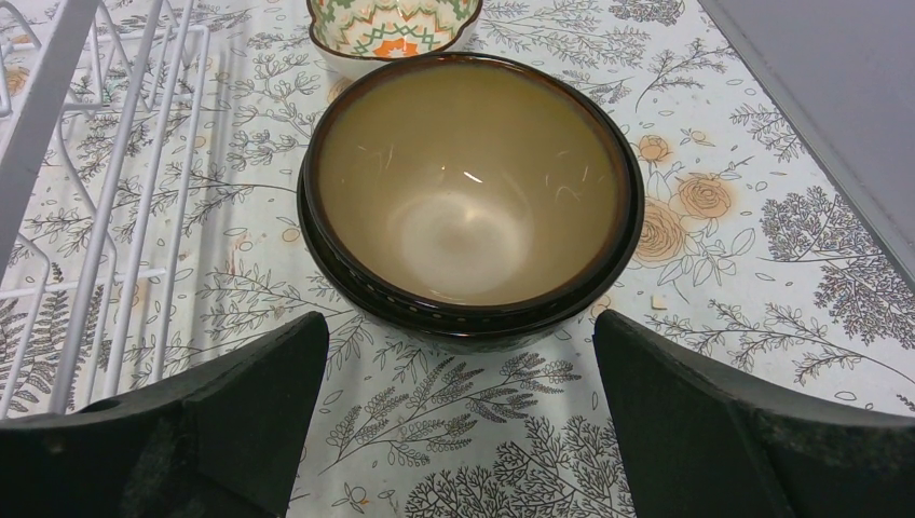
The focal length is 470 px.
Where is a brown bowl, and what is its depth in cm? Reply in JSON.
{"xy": [472, 177], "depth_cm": 21.2}
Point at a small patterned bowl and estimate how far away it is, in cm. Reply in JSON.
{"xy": [367, 32], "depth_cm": 29.3}
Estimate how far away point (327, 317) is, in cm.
21.3
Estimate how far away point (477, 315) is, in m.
0.133
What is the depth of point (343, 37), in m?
0.285
